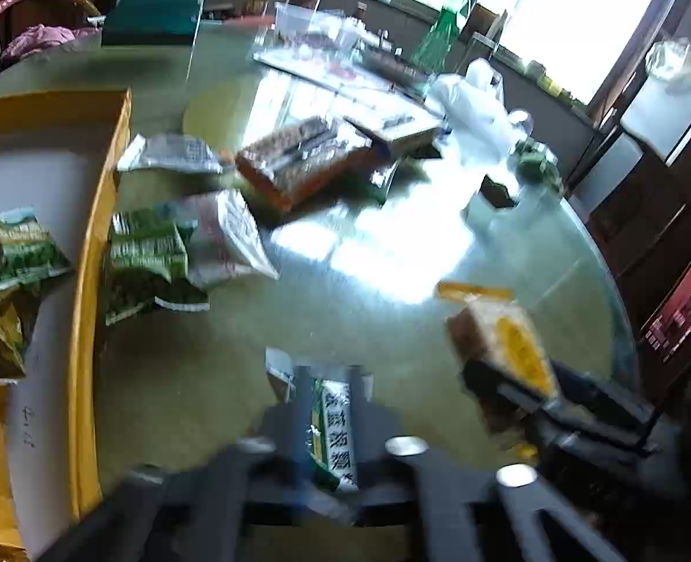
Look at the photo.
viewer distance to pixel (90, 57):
33 centimeters
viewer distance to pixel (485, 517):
6 centimeters
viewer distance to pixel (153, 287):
15 centimeters
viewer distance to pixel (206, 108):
32 centimeters
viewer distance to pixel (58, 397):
11 centimeters
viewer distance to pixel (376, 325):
26 centimeters
